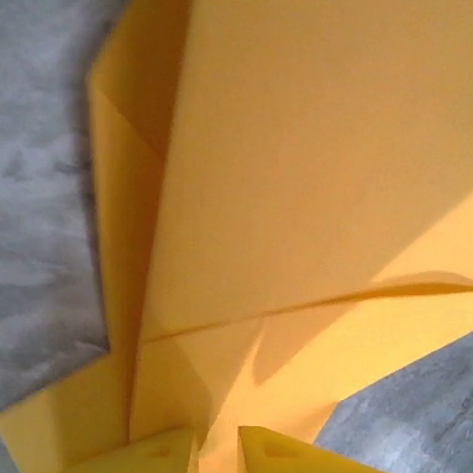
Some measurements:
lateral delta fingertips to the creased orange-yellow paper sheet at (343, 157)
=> right: 2.4 cm
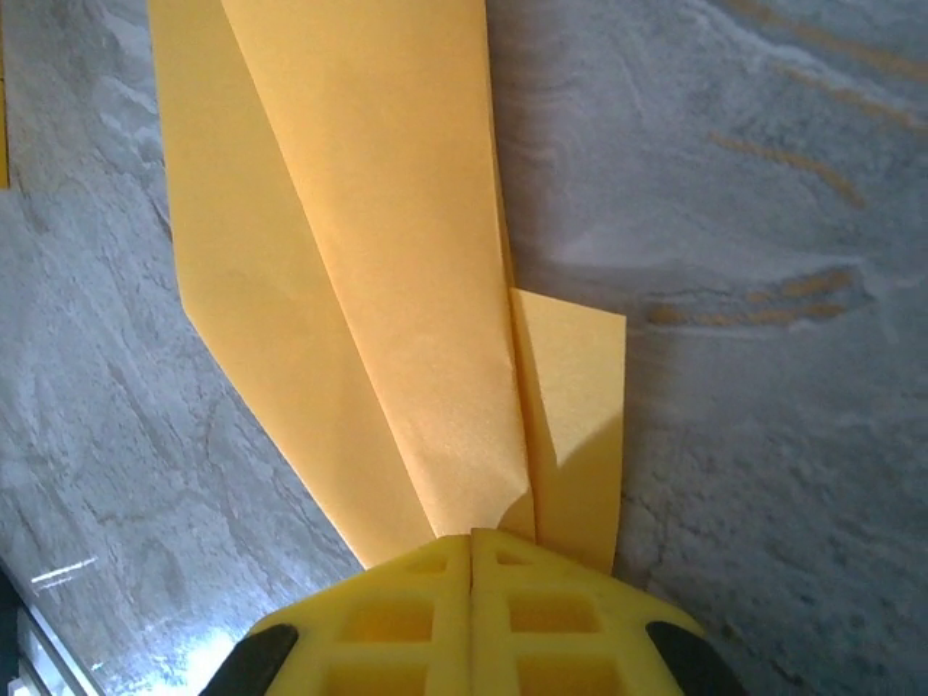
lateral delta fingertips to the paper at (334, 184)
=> left: 2.4 cm
